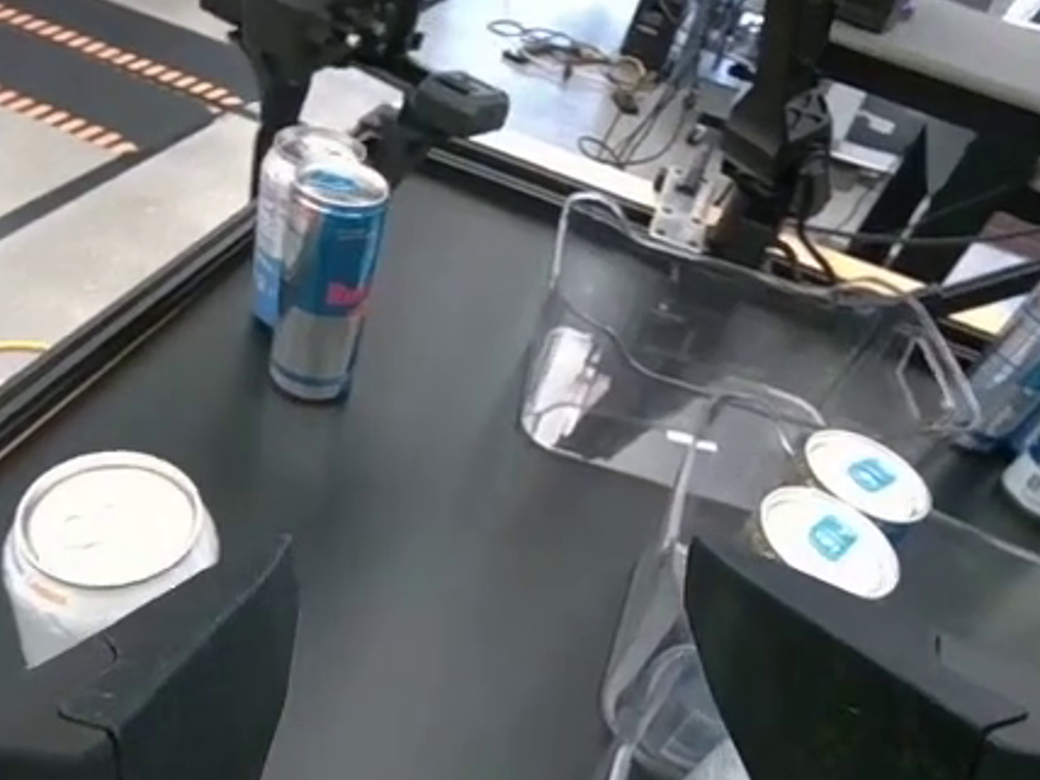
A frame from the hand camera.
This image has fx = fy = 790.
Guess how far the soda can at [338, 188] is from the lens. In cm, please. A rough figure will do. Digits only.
41
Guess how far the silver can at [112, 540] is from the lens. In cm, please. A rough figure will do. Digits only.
24
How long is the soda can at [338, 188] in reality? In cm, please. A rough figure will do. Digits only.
14
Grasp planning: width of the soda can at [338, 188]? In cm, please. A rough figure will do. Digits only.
5
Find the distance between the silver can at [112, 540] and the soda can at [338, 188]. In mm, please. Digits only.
242
